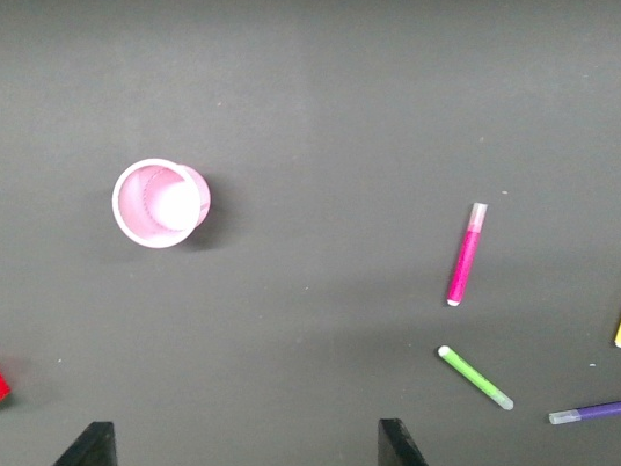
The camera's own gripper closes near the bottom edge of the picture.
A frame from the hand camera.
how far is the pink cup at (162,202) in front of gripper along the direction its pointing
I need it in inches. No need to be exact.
Around 16 in.
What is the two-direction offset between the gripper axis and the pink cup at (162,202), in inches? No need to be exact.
5 in to the left, 5 in up.
